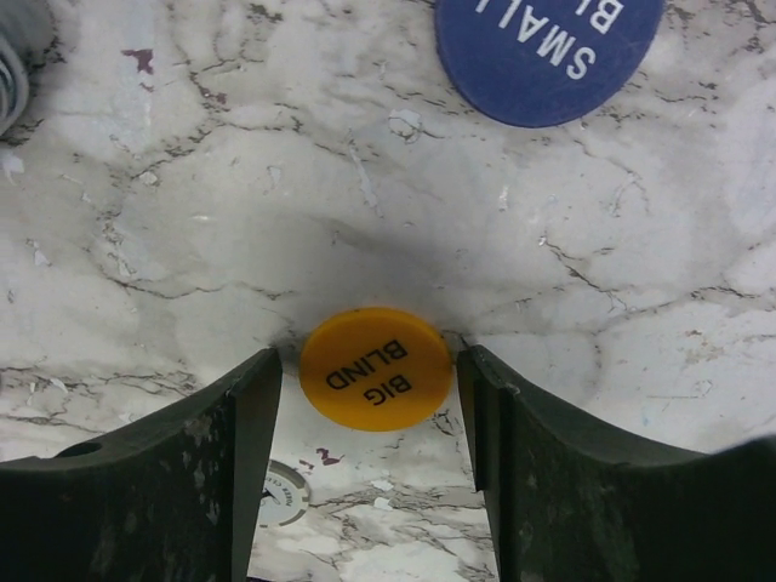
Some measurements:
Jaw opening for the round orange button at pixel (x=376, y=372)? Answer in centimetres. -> approximately 4.7 cm
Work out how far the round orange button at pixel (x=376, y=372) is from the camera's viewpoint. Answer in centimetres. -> approximately 14.7 cm
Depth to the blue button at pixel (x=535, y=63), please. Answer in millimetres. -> approximately 103 mm
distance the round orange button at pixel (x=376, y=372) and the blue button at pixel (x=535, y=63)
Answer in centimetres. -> approximately 9.4 cm
